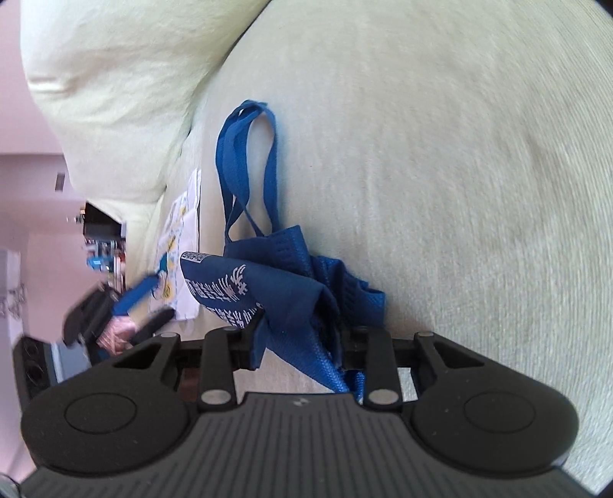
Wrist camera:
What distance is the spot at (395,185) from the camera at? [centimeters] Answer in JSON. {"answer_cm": 14.7}
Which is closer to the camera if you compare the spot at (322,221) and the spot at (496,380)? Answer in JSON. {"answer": "spot at (496,380)"}
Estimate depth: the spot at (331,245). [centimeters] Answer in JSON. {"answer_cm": 18.6}
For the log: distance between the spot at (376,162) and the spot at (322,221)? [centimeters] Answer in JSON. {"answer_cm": 5.8}
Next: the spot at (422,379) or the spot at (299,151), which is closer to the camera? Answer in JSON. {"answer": "spot at (422,379)"}
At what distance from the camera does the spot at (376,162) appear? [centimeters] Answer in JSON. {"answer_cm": 15.8}
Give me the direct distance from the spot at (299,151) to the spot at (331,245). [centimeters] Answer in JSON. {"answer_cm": 8.8}
